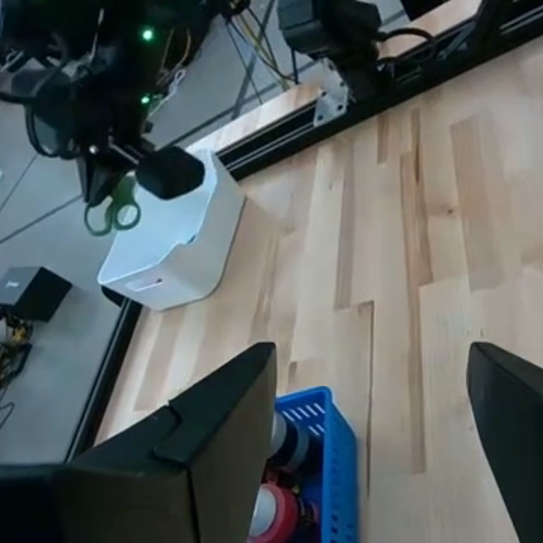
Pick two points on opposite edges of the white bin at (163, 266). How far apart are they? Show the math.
True size ≈ 21.5 cm
Edge pixels: (146, 306), (213, 153)
Apparent size = √((213 - 146)² + (306 - 153)²) = 167 px
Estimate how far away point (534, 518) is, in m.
0.08
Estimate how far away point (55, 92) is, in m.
0.39
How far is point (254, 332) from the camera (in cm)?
51.0
